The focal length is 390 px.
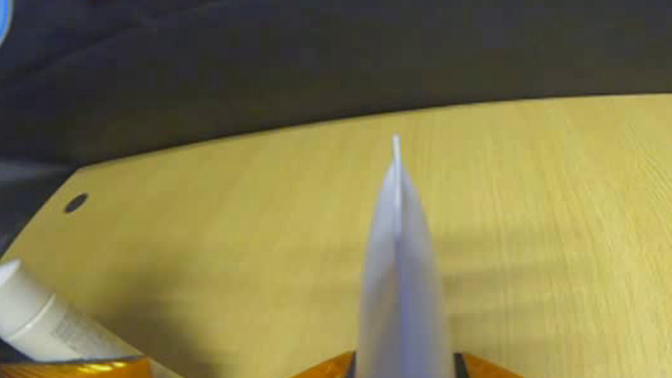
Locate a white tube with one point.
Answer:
(399,317)

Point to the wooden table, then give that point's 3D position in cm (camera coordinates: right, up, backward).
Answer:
(631, 290), at (19.3, -7.2, -18.8)

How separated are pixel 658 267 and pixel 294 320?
0.270 metres

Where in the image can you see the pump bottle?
(27, 317)

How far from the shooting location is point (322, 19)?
1.256ft

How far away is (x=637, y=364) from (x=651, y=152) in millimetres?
254

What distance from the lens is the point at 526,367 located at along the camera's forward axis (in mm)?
178

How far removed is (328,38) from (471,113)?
0.191 m

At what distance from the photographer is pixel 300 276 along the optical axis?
29.4cm

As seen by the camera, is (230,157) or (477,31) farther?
(230,157)

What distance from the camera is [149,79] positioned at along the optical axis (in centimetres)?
46.7

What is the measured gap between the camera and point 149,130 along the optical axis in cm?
55.4

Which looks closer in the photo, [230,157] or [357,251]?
[357,251]

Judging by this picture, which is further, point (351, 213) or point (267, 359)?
point (351, 213)

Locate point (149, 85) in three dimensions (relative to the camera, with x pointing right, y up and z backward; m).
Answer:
(-0.273, 0.172, -0.476)

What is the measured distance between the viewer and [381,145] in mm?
411

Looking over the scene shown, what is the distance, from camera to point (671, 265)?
0.614 ft

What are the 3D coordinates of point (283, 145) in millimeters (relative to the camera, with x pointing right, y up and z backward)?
(-65, 61, -473)

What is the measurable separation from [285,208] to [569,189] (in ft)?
0.846

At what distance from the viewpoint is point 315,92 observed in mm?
469
